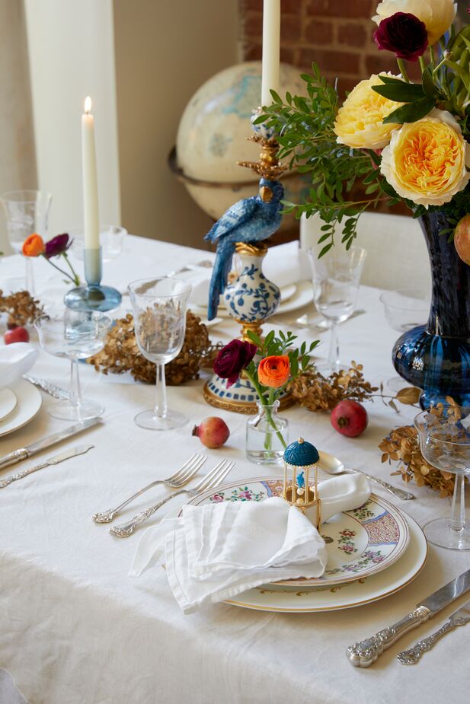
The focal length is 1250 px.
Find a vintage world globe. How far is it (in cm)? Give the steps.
Pixel: (227, 138)
Endpoints: (210, 215), (245, 62)
Size in the image = sqrt((245 - 210)**2 + (215 - 62)**2) = 157 px
Actual size ~ 42.9 cm
Depth = focal length * actual size / size in the image = 1250 * 42.9 / 157 = 341.6 cm
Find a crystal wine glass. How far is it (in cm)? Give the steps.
Pixel: (159, 339)
Endpoints: (159, 279), (161, 428)
Size in the image = sqrt((161 - 159)**2 + (428 - 279)**2) = 149 px
Actual size ~ 18.6 cm
Depth = focal length * actual size / size in the image = 1250 * 18.6 / 149 = 156.0 cm
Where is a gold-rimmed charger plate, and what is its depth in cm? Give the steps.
Pixel: (330, 591)
Endpoints: (168, 514), (413, 578)
Size in the image = sqrt((413 - 168)**2 + (578 - 514)**2) = 253 px
Actual size ~ 24.6 cm
Depth = focal length * actual size / size in the image = 1250 * 24.6 / 253 = 121.5 cm
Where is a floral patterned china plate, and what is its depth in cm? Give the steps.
Pixel: (340, 533)
Endpoints: (205, 492), (401, 554)
Size in the image = sqrt((401 - 205)**2 + (554 - 492)**2) = 206 px
Actual size ~ 21.4 cm
Depth = focal length * actual size / size in the image = 1250 * 21.4 / 206 = 129.9 cm
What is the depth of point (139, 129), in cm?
360.5
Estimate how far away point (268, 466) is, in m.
1.481
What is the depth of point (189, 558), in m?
1.226
